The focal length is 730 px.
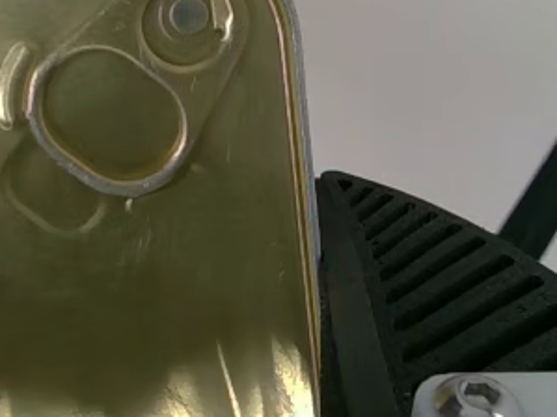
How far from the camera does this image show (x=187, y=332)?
9.7 cm

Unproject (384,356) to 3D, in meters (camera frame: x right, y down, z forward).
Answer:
(0.011, 0.015, 0.081)

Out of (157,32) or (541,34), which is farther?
(541,34)

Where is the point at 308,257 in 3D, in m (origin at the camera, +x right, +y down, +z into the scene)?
(0.004, 0.006, 0.099)

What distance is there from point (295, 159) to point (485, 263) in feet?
0.087

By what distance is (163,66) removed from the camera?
0.303ft

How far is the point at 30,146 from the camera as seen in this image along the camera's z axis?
0.295 ft

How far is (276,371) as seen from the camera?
10.0 centimetres

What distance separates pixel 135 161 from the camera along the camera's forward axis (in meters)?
0.093

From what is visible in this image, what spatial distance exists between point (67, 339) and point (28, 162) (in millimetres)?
23

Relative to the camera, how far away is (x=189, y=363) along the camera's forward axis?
0.320 ft

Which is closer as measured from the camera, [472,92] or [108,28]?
[108,28]

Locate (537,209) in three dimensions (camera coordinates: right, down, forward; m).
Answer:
(0.091, 0.000, 0.274)

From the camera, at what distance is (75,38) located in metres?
0.090

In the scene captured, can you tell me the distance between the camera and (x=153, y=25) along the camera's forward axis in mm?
92

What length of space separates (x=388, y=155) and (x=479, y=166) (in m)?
0.034

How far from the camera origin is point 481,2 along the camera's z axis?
263 millimetres

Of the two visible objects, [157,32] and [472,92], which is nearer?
[157,32]

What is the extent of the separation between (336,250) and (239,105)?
23mm

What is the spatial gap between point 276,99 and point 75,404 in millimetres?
48

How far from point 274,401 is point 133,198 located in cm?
3.3
